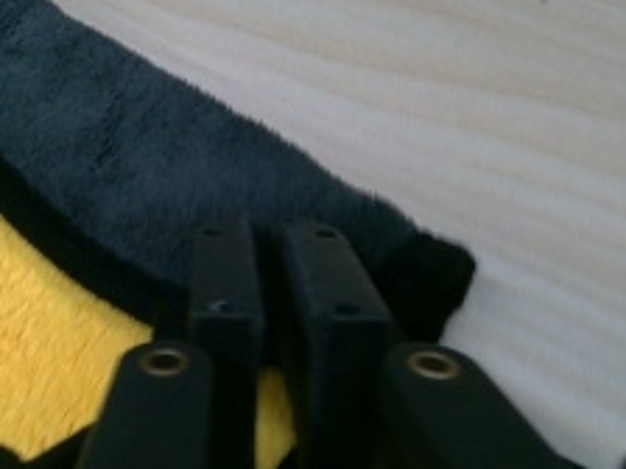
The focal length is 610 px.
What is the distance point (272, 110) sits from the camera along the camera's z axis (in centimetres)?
14.7

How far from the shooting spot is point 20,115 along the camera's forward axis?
0.457 feet

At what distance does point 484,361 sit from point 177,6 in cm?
11.7

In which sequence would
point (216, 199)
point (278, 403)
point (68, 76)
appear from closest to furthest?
point (278, 403)
point (216, 199)
point (68, 76)

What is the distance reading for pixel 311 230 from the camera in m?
0.098

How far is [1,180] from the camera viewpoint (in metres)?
0.126

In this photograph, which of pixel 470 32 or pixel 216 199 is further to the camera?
pixel 470 32

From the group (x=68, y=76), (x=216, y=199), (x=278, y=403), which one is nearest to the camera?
(x=278, y=403)

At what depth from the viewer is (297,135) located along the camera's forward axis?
14.2cm

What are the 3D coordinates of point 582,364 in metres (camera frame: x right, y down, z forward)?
(0.049, 0.024, 0.125)

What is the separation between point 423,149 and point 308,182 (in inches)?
1.35

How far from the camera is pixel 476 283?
0.417 feet

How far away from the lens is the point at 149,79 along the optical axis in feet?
0.474

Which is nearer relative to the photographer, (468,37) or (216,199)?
(216,199)

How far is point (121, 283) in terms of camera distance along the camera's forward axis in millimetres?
106

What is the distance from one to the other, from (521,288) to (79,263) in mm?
88

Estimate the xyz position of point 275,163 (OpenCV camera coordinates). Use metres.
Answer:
(-0.008, -0.015, 0.126)

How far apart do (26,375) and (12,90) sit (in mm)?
75

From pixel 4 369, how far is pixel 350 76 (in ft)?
0.342

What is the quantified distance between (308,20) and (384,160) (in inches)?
1.81

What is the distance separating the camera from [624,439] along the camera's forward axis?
0.119 meters

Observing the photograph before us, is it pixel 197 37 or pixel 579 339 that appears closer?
pixel 579 339

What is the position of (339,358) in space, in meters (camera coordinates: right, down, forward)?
(0.003, 0.015, 0.077)
